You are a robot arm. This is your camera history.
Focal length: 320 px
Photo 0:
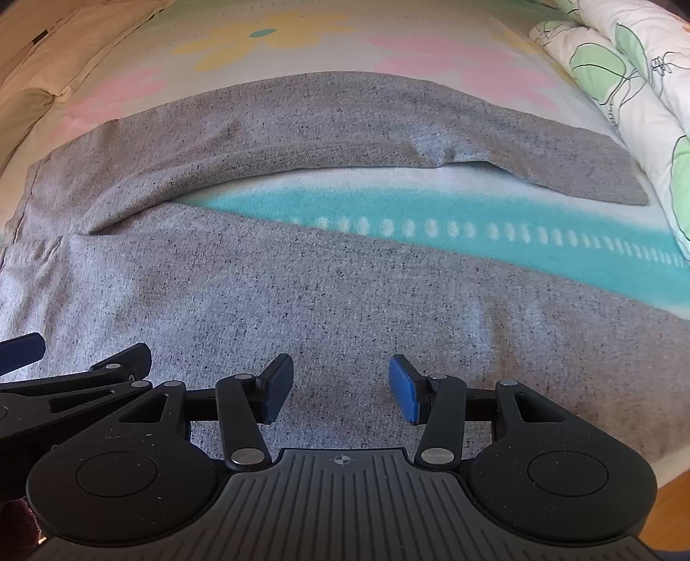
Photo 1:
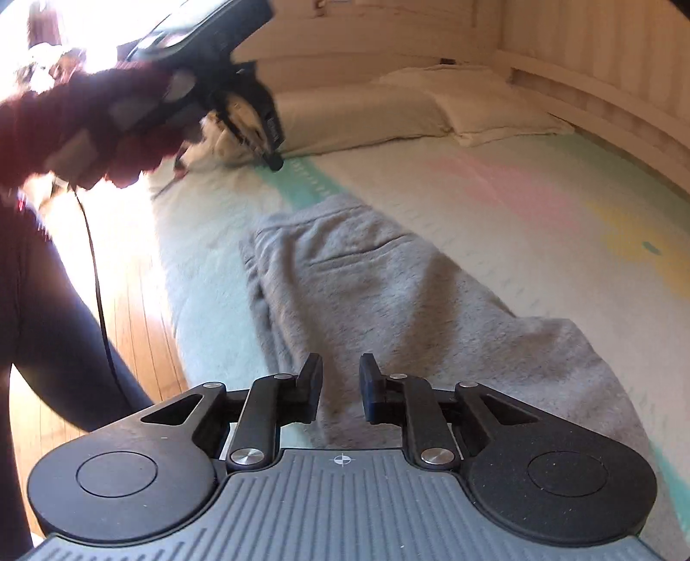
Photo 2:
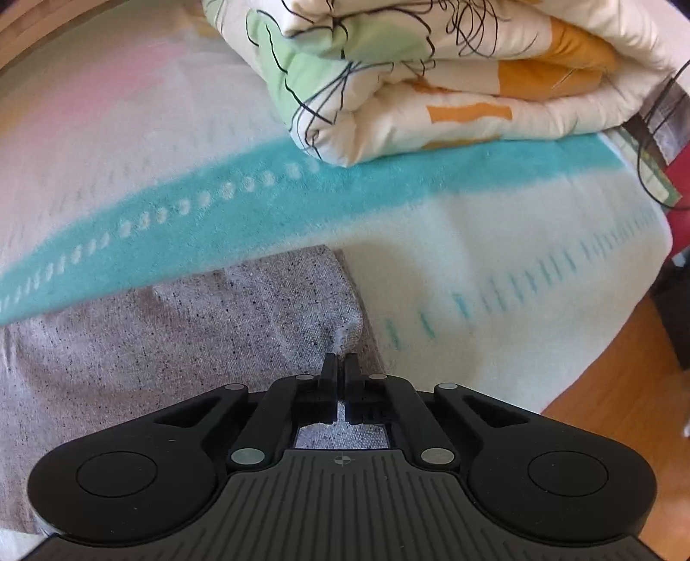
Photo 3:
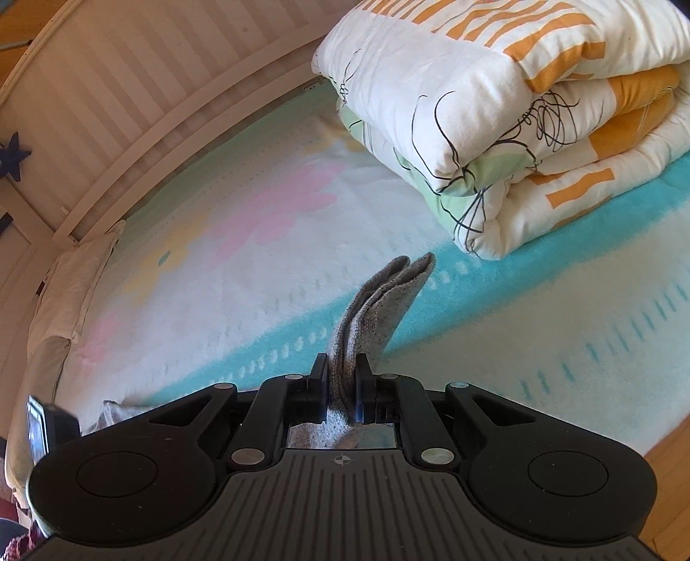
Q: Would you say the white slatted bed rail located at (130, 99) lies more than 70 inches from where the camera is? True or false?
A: False
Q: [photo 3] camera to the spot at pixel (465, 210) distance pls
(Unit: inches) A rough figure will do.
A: About 10 inches
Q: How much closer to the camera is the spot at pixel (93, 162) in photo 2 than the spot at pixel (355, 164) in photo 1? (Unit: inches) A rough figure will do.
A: 12 inches
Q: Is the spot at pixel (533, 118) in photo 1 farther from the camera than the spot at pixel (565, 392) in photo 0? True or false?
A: True
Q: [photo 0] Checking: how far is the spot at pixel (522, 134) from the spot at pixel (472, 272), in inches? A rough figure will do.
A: About 7 inches
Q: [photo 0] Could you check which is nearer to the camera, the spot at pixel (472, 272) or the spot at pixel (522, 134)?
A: The spot at pixel (472, 272)
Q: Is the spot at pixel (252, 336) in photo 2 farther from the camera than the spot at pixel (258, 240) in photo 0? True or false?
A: False
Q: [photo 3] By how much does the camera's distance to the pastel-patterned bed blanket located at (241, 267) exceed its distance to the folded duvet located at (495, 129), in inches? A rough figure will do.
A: About 13 inches
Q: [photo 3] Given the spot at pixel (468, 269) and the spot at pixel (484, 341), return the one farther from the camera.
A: The spot at pixel (468, 269)
